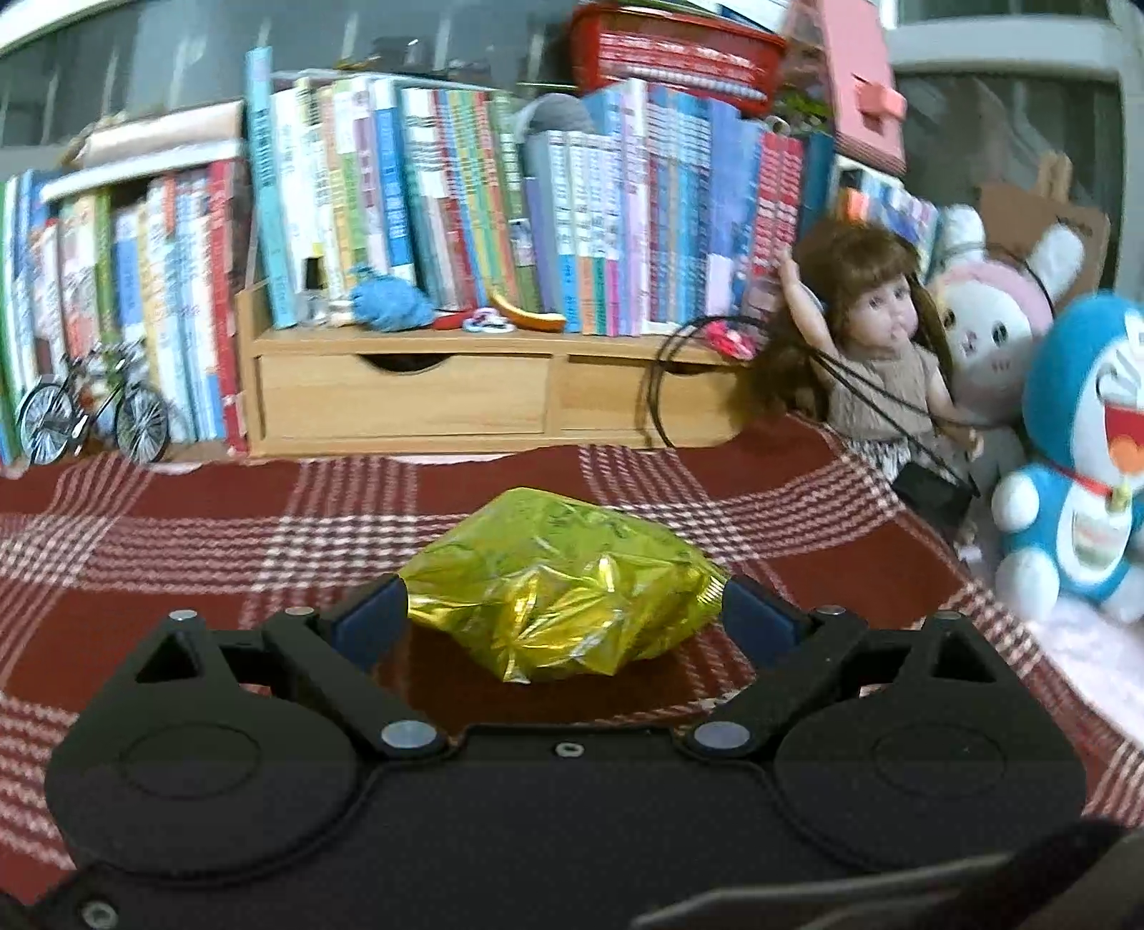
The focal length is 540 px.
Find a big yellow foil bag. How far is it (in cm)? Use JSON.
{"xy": [565, 594], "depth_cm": 20.5}
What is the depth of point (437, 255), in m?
0.42
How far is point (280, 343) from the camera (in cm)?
35.7
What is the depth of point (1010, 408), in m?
0.34
